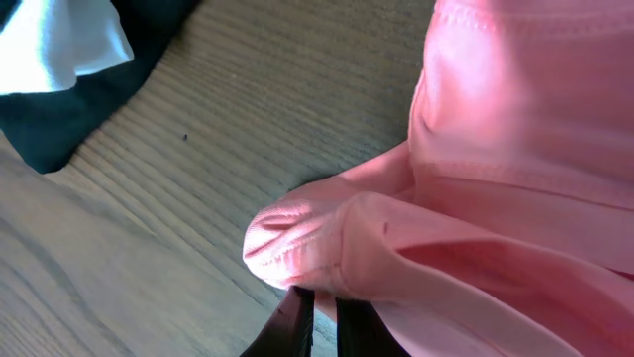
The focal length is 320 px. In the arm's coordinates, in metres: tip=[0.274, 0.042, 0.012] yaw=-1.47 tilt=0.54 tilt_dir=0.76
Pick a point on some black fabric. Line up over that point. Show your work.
Black fabric: at (50, 120)
Going straight down, the gripper lands at: (340, 268)
Error right in the picture ≈ -0.132 m
Error up in the picture ≈ 0.058 m
Picture right, in the arm's axes = (cos(yaw), sin(yaw)) = (cos(-1.47), sin(-1.47)) = (0.101, -0.995)
Picture up, in the arm's axes = (-sin(yaw), cos(yaw)) = (0.995, 0.101)
Move = error right * picture right + error up * picture up = -0.132 * (0.101, -0.995) + 0.058 * (0.995, 0.101) = (0.044, 0.137) m
Target = tip + move = (0.274, 0.042) + (0.044, 0.137) = (0.318, 0.179) m
Length of the move = sqrt(0.044^2 + 0.137^2) = 0.144 m
Lined up before moving (within 0.02 m)? 0.144 >= 0.02, so no
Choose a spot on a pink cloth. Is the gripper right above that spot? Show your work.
Pink cloth: at (470, 232)
Going straight down, the gripper lands at: (340, 268)
Error right in the picture ≈ 0.041 m
Error up in the picture ≈ 0.020 m
Picture right, in the arm's axes = (cos(yaw), sin(yaw)) = (cos(-1.47), sin(-1.47)) = (0.101, -0.995)
Picture up, in the arm's axes = (-sin(yaw), cos(yaw)) = (0.995, 0.101)
Move = error right * picture right + error up * picture up = 0.041 * (0.101, -0.995) + 0.020 * (0.995, 0.101) = (0.024, -0.039) m
Target = tip + move = (0.274, 0.042) + (0.024, -0.039) = (0.298, 0.003) m
Length of the move = sqrt(0.024^2 + (-0.039)^2) = 0.046 m
Lined up (within 0.02 m)? 0.046 >= 0.02, so no
